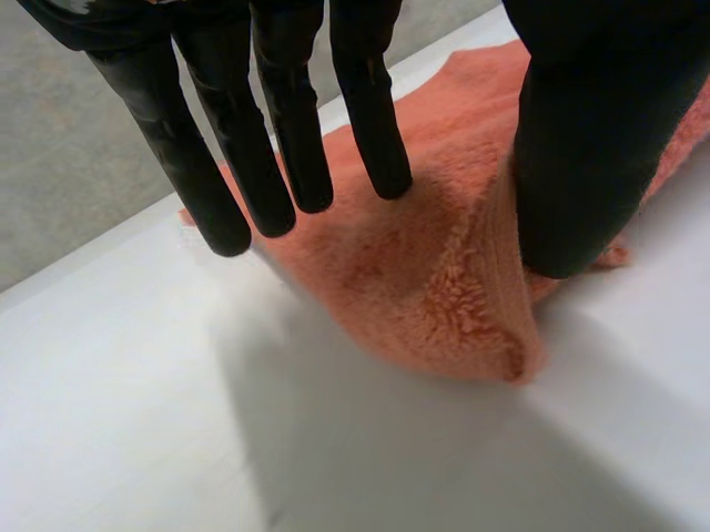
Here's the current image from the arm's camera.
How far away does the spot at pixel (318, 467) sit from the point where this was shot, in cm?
The spot at pixel (318, 467) appears at a camera distance of 24 cm.
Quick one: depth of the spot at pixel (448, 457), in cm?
The distance between the lens and the spot at pixel (448, 457) is 22 cm.
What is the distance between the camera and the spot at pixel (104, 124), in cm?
The spot at pixel (104, 124) appears at a camera distance of 57 cm.
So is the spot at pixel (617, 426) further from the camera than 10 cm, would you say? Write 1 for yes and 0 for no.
1
